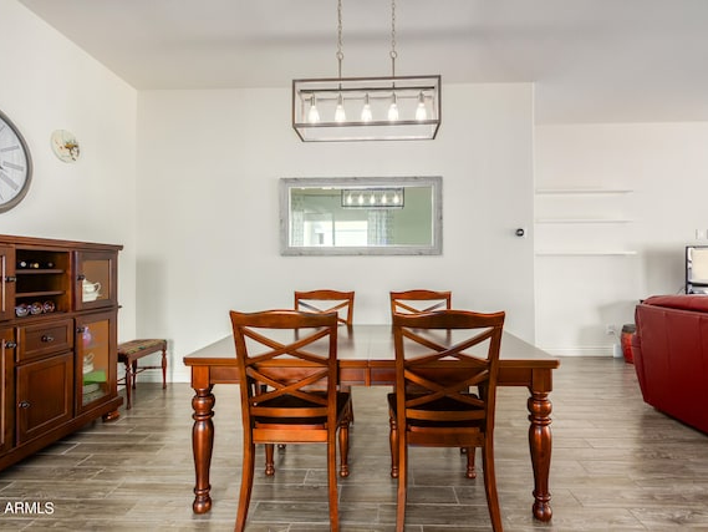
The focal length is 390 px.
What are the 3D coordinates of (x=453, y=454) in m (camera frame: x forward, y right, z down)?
(2.29, 0.59, 1.10)

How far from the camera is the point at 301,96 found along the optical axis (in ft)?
7.23

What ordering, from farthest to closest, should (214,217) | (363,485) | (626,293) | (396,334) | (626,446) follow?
(626,293), (214,217), (626,446), (363,485), (396,334)

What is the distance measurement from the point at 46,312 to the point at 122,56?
216cm

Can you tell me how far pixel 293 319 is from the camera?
1.50m

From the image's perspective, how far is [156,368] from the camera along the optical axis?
357 centimetres

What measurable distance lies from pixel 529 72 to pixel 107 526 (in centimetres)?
415

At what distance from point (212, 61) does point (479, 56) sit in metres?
2.18

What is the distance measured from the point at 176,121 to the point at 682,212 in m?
5.73

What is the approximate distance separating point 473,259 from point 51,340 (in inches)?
125

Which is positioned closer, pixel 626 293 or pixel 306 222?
pixel 306 222

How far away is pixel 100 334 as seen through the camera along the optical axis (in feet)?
8.97

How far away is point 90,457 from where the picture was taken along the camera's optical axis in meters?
2.28

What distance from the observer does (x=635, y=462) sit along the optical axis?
2.12 meters

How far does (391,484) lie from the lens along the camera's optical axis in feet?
6.43

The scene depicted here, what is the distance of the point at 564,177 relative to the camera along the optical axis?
4712 millimetres

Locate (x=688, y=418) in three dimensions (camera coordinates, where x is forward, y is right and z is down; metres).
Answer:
(2.50, 2.18, 0.99)

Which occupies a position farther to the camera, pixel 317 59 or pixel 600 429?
pixel 317 59

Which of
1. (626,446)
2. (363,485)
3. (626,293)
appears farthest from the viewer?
(626,293)

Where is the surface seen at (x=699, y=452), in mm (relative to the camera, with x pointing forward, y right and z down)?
(2200, 1988, 1073)

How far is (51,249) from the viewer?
234cm

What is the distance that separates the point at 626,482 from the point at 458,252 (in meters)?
2.11

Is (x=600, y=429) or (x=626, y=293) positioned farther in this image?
(x=626, y=293)
